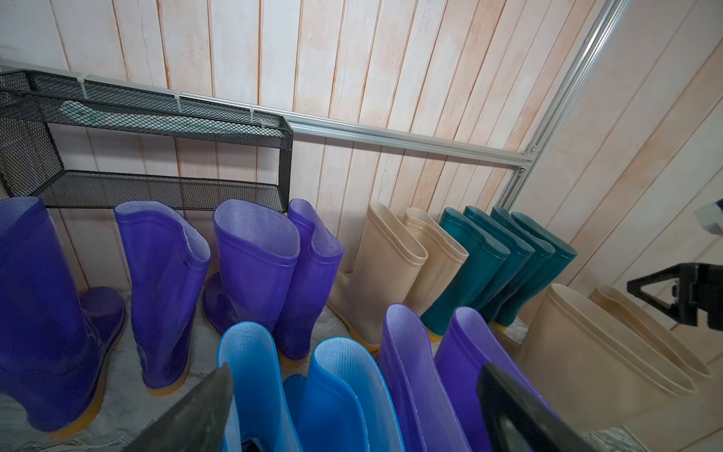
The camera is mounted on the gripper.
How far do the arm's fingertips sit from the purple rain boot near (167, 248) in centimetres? 36.4
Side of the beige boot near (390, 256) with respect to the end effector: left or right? right
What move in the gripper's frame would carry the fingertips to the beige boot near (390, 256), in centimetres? 5.9 to the right, 13.8 down, 29.6 forward
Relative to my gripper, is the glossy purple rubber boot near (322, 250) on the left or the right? left
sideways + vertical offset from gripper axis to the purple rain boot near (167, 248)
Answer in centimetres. 25.9 to the left, 9.0 down
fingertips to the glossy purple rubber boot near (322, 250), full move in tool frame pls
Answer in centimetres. 4.4 to the left, 8.9 down, 23.4 forward
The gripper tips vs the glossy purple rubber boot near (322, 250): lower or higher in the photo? lower
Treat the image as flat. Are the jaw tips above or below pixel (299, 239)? below
